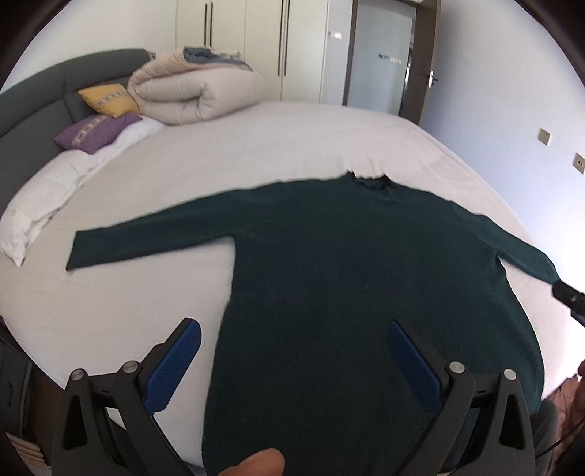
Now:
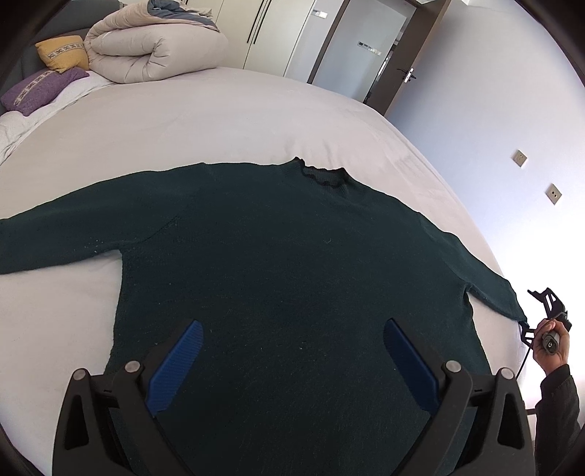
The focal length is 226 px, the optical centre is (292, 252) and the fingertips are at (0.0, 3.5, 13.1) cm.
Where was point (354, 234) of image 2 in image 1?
[399, 219]
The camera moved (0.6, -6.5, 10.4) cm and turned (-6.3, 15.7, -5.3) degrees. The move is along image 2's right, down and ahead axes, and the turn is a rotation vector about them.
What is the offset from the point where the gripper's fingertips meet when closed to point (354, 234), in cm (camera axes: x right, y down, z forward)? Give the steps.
Match in image 1: (399, 219)
Lens distortion: too large to triangulate
Depth ≈ 29.4 cm
Right of the camera ≈ 8.3 cm
Down from the camera ≈ -2.4 cm
From the fingertips = (right, down, depth) - fingertips = (8.3, -2.4, 29.4) - (0.0, 3.5, 13.1) = (8.3, -5.9, 16.3) cm
Between the fingers? no
